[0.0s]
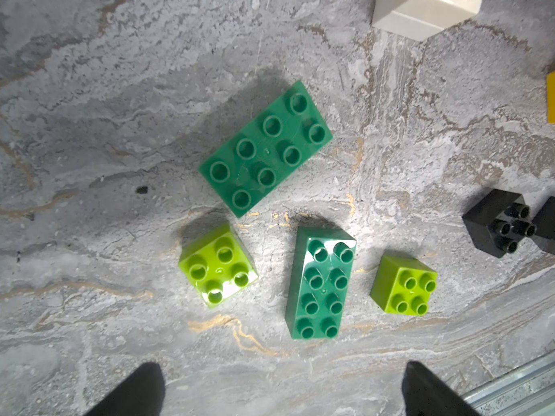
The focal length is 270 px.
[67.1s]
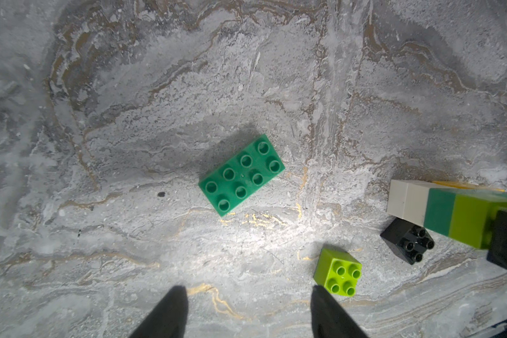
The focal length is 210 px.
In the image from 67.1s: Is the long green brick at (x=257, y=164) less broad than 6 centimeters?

Yes.

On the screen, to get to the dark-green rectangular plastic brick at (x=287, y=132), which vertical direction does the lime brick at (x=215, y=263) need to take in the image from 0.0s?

Up.

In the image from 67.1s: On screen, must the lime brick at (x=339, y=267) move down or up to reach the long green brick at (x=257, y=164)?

Up.

